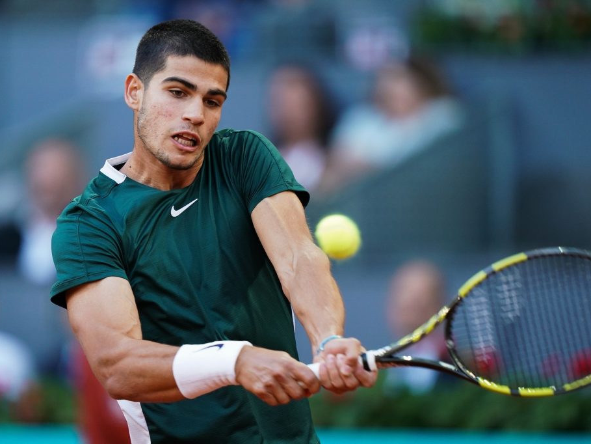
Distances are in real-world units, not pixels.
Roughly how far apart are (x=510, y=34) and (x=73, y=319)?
16.2m

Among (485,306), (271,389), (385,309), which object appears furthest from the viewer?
(385,309)

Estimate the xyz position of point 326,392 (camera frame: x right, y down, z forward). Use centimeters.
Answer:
(28, 155, 1784)

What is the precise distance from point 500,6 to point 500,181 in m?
2.31

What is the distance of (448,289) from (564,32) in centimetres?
390

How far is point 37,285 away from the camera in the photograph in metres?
22.1

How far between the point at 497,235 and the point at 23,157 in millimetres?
5775

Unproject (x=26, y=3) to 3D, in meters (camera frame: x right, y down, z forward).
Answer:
(-3.51, -2.84, 25.61)

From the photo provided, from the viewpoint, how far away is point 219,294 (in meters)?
7.14

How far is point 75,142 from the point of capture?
75.3 ft

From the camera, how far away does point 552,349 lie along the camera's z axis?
8770 millimetres

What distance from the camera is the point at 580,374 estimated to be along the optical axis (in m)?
8.47

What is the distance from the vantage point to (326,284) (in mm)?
6950

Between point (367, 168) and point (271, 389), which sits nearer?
point (271, 389)

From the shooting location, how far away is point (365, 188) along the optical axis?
21019mm

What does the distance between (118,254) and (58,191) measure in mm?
15686

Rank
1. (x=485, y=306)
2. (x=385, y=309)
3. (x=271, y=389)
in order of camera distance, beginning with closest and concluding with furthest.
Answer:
(x=271, y=389), (x=485, y=306), (x=385, y=309)

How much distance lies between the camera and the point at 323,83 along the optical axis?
72.7 ft

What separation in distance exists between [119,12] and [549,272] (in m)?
16.0

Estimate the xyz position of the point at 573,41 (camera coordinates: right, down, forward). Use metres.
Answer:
(3.16, -2.05, 22.37)

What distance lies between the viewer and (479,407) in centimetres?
1718

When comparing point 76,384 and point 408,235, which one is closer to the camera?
point 76,384
